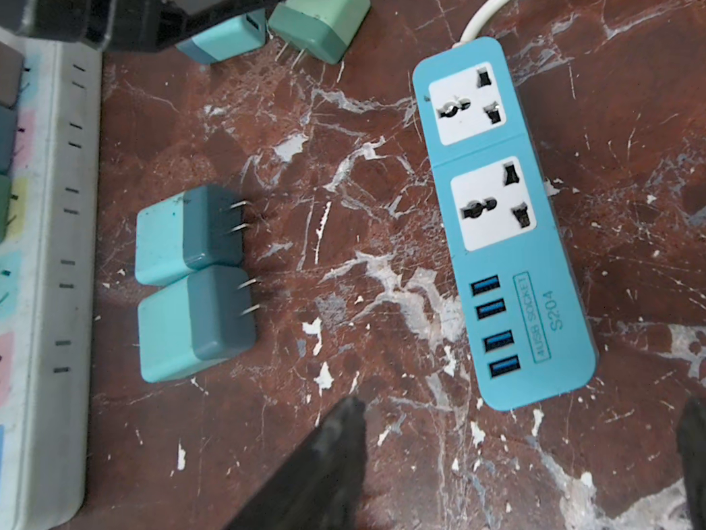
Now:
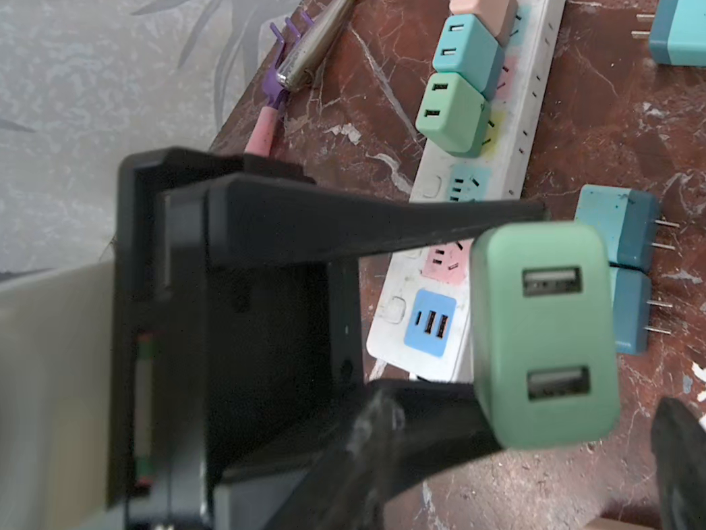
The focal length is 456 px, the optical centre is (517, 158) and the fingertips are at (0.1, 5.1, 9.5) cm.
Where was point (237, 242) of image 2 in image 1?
out of view
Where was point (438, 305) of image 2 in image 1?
out of view
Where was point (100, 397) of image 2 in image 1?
out of view
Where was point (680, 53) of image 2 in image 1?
[211, 45]
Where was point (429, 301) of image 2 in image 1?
out of view
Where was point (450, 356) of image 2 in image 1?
[6, 500]
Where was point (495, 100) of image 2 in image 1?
[15, 168]
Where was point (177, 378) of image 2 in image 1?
out of view
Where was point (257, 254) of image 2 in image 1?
out of view
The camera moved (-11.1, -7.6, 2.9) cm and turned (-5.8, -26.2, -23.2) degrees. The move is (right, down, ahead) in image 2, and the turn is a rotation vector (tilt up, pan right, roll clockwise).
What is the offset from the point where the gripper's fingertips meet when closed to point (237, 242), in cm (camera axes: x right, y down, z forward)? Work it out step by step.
Same point in image 1: out of view, so can't triangulate
Estimated depth ≈ 10.6 cm
Right of the camera ≈ -6.5 cm
Down from the camera ≈ 1.8 cm
From the fingertips = (right, down, depth) - fingertips = (-6.5, 1.8, 10.6) - (0.1, 5.1, 9.5) = (-6.6, -3.3, 1.1) cm
Is that point where the fingertips would close? no
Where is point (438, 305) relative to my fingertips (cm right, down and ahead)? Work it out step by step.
Same point in image 1: out of view, so can't triangulate
Estimated depth ≈ 30.1 cm
Right of the camera ≈ -5.2 cm
Down from the camera ≈ 9.1 cm
From the fingertips = (right, down, depth) - fingertips = (-5.2, 9.1, 30.1) - (0.1, 5.1, 9.5) = (-5.3, 4.0, 20.6) cm
Is that point where the fingertips would close? no
